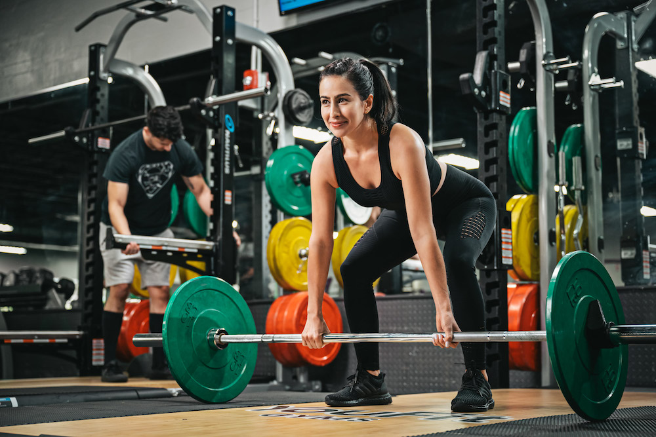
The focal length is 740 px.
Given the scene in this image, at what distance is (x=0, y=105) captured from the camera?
7.63 m

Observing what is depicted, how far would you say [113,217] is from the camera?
3.94 meters

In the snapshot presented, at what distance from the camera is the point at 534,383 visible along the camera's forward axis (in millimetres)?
3510

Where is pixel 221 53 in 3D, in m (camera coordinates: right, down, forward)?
(-0.60, -0.93, 4.15)

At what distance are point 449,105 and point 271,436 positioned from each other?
442cm

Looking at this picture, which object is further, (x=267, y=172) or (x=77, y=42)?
(x=77, y=42)

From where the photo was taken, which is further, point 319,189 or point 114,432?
point 319,189

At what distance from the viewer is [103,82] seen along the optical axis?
5.07 metres

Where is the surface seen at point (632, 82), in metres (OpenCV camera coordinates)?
(1.65, -0.74, 3.98)

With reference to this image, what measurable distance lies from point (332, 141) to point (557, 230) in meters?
1.78

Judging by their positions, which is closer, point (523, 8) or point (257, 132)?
point (523, 8)

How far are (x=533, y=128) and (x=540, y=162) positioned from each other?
18 centimetres

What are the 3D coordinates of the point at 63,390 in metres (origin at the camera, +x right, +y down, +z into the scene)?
(-1.14, 0.74, 3.17)

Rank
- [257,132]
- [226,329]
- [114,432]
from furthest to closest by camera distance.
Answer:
[257,132], [226,329], [114,432]

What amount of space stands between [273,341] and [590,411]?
988 millimetres

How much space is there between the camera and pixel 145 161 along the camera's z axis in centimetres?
411

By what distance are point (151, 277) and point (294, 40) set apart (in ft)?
9.18

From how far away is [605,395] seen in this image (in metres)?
1.85

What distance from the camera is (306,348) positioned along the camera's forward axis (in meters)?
3.80

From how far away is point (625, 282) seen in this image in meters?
3.94

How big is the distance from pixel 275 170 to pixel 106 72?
68.0 inches

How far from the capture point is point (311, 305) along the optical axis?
7.13 ft

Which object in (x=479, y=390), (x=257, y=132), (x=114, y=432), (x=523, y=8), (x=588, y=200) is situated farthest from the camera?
(x=257, y=132)
